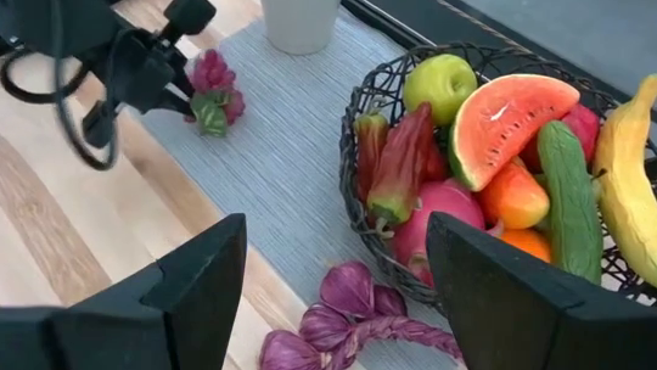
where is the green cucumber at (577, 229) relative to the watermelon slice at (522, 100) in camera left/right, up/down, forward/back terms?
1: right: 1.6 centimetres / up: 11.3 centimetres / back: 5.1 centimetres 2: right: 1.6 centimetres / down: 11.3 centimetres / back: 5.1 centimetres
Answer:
2
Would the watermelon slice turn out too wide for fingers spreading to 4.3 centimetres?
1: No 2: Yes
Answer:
2
